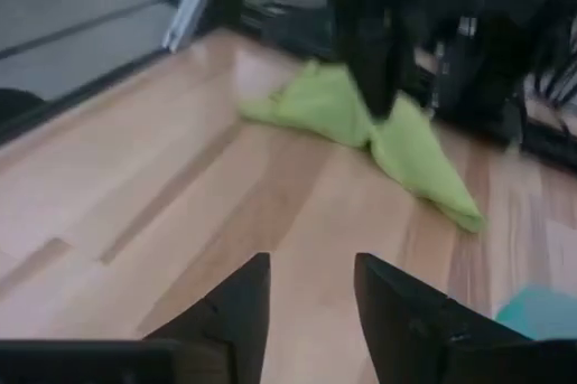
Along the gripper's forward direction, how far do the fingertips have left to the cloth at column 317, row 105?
To be level with the cloth at column 317, row 105, the gripper must still advance 29.9 centimeters.

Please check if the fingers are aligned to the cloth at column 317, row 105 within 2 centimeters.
no

